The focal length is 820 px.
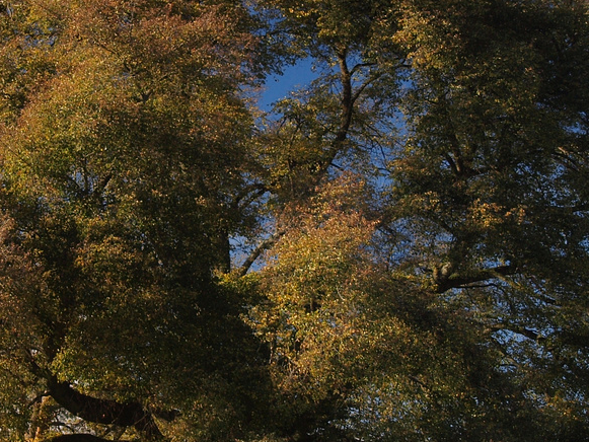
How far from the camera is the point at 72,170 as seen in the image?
18.7 metres

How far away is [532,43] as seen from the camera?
23018mm

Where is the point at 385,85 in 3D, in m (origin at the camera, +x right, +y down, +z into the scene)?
(2.49, -3.84, 23.49)

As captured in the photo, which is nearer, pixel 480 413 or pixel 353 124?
pixel 480 413

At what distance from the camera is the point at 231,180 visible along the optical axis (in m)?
21.1

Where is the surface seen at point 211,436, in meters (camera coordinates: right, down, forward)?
(-1.84, 4.62, 17.91)

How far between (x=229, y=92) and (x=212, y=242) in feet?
13.1

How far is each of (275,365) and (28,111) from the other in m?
8.22

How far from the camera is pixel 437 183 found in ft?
74.0

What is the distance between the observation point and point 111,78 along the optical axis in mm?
18655

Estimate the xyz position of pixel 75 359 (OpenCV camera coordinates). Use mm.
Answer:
(-5037, 3183, 18460)

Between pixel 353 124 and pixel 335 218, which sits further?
pixel 353 124

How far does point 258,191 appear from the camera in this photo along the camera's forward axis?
2302 cm

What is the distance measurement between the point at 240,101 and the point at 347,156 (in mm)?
4165

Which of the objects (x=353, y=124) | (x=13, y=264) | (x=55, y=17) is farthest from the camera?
(x=353, y=124)

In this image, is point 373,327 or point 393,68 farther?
point 393,68

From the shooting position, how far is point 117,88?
18456 millimetres

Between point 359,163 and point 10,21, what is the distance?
11.5m

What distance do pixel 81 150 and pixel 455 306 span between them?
9.16 metres

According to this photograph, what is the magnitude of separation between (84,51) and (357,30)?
8102 mm

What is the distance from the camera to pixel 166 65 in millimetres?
19138

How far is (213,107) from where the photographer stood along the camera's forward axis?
2054 cm

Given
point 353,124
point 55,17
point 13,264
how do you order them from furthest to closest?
point 353,124
point 55,17
point 13,264
